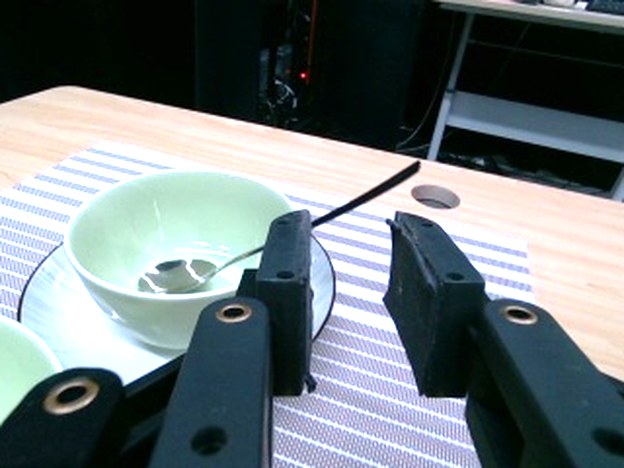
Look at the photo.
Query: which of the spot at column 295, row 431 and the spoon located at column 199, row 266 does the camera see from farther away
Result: spoon located at column 199, row 266
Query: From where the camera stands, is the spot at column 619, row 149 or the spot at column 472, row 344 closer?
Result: spot at column 472, row 344
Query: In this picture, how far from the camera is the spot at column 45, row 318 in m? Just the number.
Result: 0.235
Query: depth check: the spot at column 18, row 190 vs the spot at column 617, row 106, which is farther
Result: spot at column 617, row 106
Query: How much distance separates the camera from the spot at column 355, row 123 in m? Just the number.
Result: 1.860
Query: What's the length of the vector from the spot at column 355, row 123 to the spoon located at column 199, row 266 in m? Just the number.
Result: 1.690
